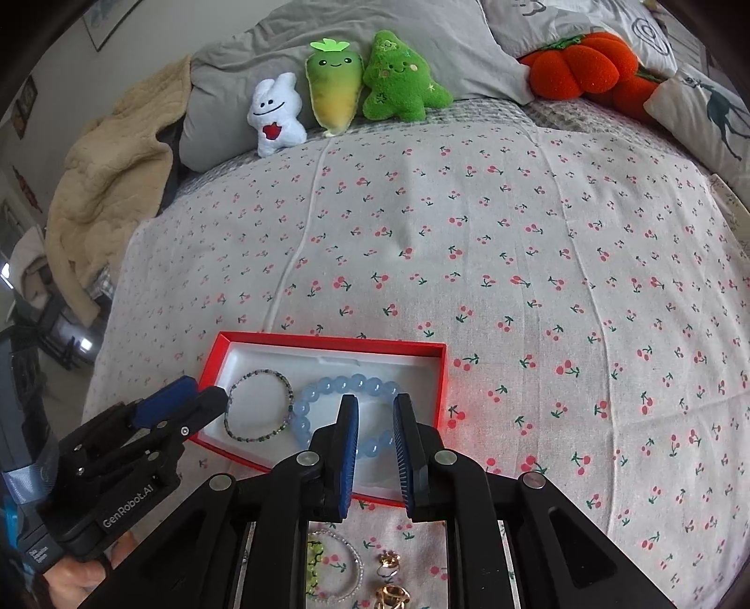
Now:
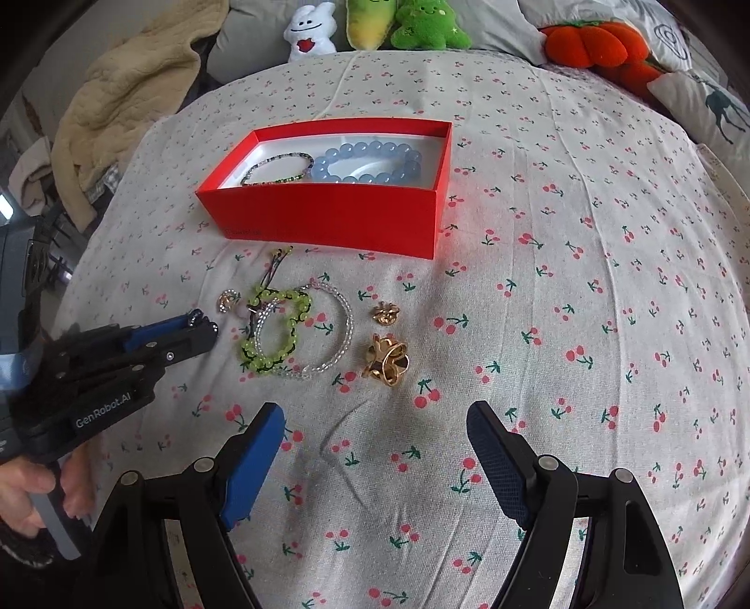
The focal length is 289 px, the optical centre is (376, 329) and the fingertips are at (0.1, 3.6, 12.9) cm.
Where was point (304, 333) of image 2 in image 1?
[323, 570]
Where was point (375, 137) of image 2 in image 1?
[357, 364]
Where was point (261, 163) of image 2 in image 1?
[238, 382]
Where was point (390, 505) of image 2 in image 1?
out of view
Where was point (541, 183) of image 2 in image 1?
[555, 363]
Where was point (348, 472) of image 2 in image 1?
out of view
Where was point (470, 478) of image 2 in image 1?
out of view
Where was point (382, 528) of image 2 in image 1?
out of view
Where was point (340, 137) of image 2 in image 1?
[317, 358]
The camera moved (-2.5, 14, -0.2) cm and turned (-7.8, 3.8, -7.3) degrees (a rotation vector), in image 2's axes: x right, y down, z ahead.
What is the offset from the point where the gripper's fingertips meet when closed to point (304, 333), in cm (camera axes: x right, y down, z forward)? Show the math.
Match in image 1: (323, 570)
Lens distortion: too large to triangulate
Estimated depth ≈ 17.0 cm
Right of the camera = (x − centre x) × depth / focal length = (304 − 376) × 17.0 / 289 = -4.2 cm
Down from the camera = (y − centre y) × depth / focal length = (333 − 329) × 17.0 / 289 = 0.2 cm
Offset = (right, down, depth) − fingertips = (-4.2, 0.2, 17.0) − (0.1, 3.6, 12.9) = (-4.3, -3.4, 4.1) cm
Is that point where the fingertips would close? no
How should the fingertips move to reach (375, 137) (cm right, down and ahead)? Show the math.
Match in image 1: (357, 364)
Lens distortion: too large to triangulate
Estimated depth ≈ 18.7 cm
Right of the camera ≈ 0.0 cm
Down from the camera ≈ -14.9 cm
Offset = (right, down, depth) − fingertips = (0.0, -14.9, 18.7) − (0.1, 3.6, 12.9) = (-0.1, -18.5, 5.8) cm
Is that point where the fingertips would close? no
